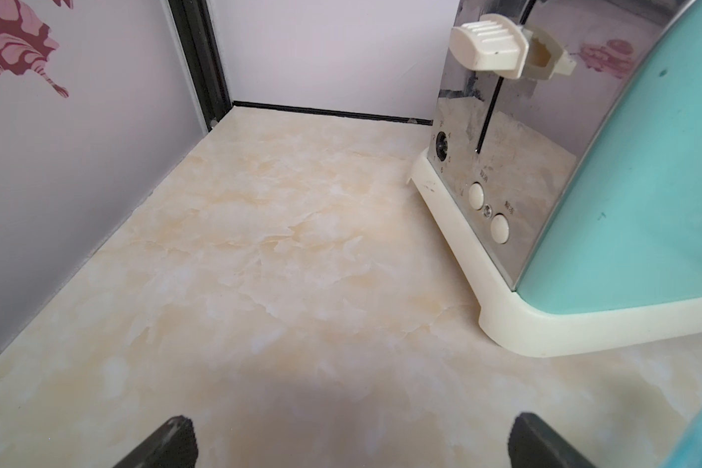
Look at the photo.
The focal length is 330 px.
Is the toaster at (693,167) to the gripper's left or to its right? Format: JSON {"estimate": "right"}
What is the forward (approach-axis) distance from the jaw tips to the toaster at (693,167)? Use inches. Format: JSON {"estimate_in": 2.2}
